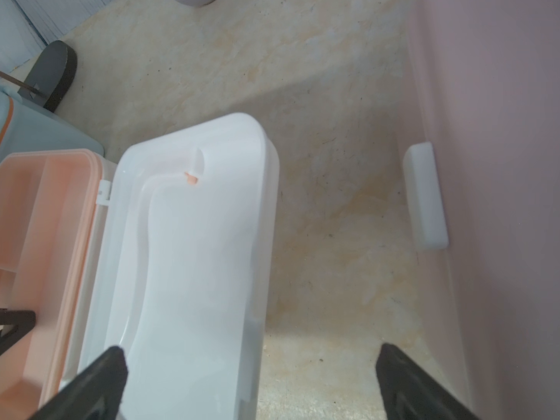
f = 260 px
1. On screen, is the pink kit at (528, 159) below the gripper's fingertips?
no
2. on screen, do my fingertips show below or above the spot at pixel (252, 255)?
below
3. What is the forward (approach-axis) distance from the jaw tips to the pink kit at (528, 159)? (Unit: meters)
~0.017 m
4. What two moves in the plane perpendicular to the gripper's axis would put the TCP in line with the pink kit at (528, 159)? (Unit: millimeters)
87 mm right, then 62 mm up
